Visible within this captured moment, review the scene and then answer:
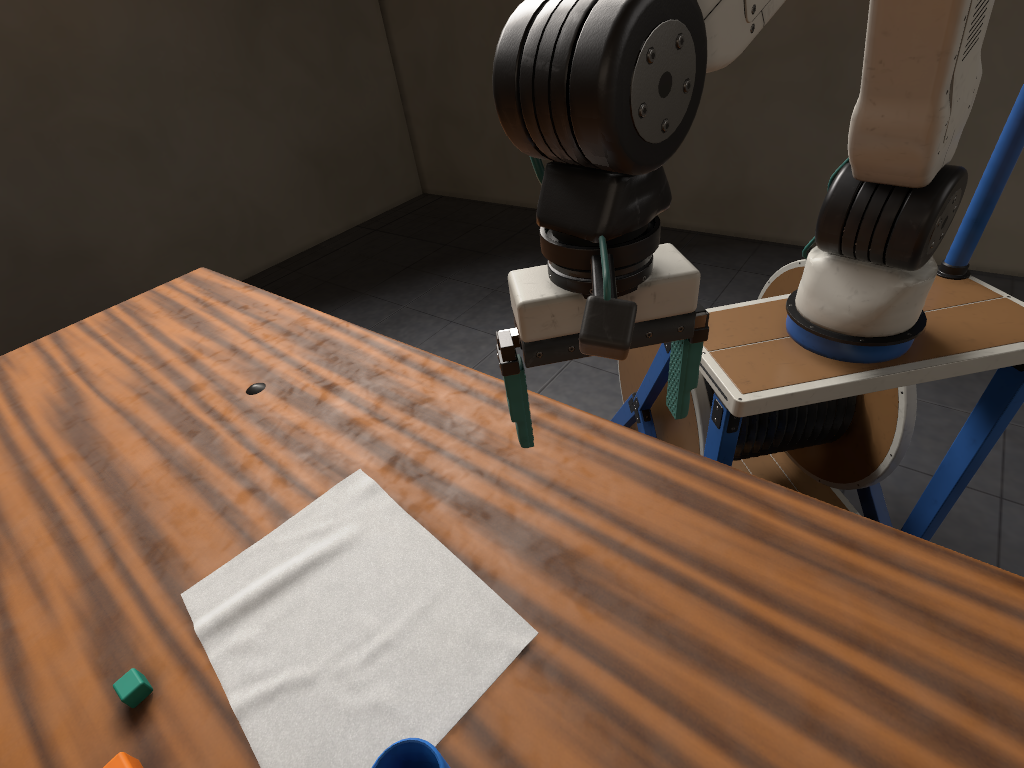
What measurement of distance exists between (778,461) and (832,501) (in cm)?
17.0

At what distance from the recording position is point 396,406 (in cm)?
84.5

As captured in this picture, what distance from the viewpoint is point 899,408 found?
99.1cm

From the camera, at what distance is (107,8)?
243.5cm

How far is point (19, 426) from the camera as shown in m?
0.935

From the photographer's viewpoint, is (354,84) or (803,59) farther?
(354,84)

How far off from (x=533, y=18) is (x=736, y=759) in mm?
551

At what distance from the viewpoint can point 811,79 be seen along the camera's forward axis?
2337mm

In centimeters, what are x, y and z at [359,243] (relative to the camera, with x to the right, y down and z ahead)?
(-109.3, -100.7, 359.8)

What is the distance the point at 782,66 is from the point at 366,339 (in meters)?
2.509

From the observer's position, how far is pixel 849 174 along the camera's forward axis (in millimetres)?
651

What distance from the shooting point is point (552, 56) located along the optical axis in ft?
0.724

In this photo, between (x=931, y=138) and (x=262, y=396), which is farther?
(x=262, y=396)

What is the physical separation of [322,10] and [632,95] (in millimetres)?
3981

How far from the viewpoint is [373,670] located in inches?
20.24

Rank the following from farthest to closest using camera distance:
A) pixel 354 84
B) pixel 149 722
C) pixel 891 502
pixel 354 84
pixel 891 502
pixel 149 722

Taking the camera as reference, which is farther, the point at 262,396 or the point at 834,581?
the point at 262,396

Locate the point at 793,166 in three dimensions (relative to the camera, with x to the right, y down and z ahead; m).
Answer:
(1.444, -1.116, 2.576)

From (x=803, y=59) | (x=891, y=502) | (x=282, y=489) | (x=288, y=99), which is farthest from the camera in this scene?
(x=288, y=99)

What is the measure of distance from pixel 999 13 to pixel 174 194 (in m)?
3.918

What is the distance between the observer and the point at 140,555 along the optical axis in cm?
66.6

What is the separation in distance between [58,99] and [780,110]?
348.8 centimetres

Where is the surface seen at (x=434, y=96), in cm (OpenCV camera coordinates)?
(-57.0, -211.4, 369.3)
